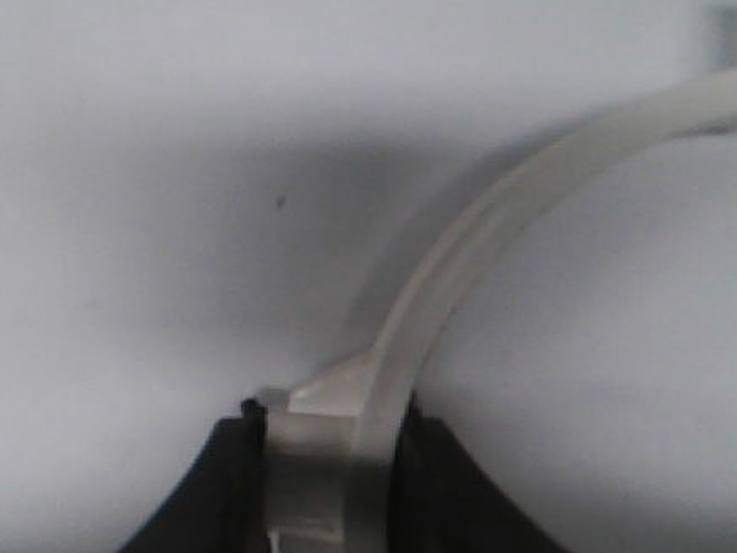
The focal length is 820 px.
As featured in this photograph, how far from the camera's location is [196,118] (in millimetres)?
128

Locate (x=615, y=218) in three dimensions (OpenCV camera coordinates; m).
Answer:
(0.041, -0.009, 0.138)

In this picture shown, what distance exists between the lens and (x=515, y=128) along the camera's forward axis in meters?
0.14

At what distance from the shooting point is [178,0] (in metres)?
0.13

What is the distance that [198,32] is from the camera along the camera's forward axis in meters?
0.13

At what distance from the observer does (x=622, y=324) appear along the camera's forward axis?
0.457ft

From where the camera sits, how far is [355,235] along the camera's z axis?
0.13 meters

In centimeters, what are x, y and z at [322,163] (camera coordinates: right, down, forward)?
(-0.7, -1.8, 13.1)

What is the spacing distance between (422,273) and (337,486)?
0.03 metres

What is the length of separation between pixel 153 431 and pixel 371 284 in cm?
4.2

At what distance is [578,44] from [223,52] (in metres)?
0.06

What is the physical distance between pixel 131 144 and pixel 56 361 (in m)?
0.04

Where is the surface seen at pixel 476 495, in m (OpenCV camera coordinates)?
(0.013, 0.026, 0.097)

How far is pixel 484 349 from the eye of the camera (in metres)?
0.14

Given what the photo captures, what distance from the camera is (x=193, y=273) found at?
128 millimetres

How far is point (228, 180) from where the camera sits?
129 mm

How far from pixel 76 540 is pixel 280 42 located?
3.33 inches

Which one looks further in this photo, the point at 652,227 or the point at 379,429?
the point at 652,227

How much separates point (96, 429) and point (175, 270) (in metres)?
0.03

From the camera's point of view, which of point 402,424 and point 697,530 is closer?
point 402,424
